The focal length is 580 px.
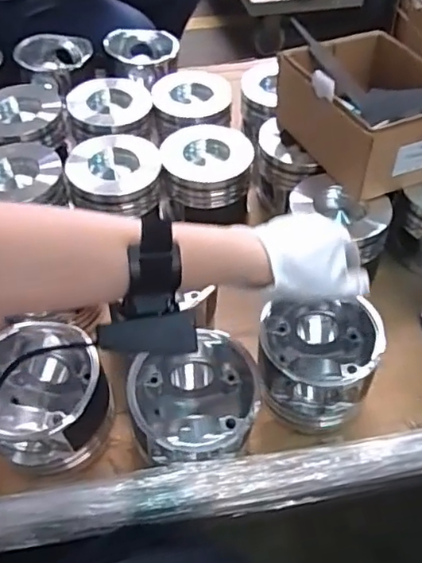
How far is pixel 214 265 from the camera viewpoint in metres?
0.423

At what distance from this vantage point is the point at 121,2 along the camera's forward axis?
101.8cm

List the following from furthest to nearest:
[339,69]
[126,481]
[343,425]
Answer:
[339,69], [343,425], [126,481]

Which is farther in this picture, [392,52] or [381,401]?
[392,52]

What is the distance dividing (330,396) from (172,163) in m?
0.351

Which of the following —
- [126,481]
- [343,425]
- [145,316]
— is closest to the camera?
[145,316]

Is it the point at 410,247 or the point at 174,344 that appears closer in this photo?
the point at 174,344

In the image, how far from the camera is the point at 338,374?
512 mm

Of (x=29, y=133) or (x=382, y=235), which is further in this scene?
(x=29, y=133)

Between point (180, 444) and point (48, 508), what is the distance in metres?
0.125

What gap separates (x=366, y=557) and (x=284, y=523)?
11.9 centimetres

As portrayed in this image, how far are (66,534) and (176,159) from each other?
1.407 feet

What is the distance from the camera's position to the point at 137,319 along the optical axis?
40.6cm

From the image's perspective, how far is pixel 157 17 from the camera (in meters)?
1.099

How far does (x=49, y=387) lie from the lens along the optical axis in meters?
0.563

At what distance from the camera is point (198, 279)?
436 millimetres

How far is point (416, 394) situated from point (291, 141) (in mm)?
355

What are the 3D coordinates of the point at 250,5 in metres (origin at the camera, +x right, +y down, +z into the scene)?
(0.109, -0.757, 1.534)

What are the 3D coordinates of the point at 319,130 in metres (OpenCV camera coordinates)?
(0.127, -0.177, 0.661)

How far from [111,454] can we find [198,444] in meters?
0.127

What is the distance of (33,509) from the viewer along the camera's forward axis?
1.619ft

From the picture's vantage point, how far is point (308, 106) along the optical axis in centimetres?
66.6

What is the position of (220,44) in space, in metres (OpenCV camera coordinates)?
(0.029, -0.722, 1.713)
